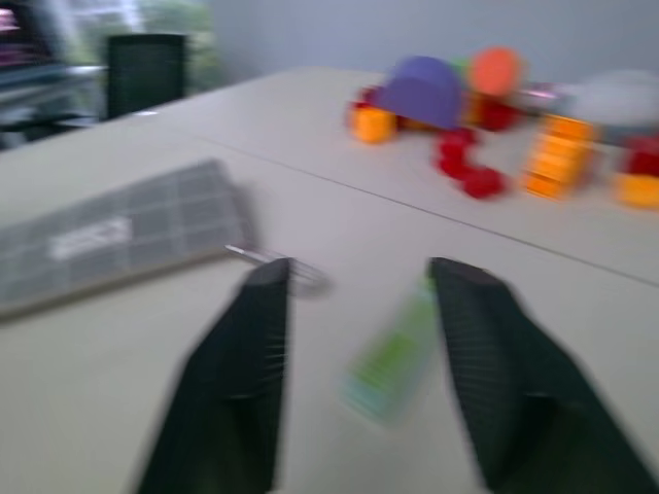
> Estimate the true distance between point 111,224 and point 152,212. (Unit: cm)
About 3.2 cm.
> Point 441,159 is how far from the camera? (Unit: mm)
380 mm, roughly.
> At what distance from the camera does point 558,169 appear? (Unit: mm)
320 mm or so.
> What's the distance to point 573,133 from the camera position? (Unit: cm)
Somewhere near 31.5 cm.
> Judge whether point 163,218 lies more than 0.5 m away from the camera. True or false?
False.
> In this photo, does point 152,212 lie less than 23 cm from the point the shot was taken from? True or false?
False.
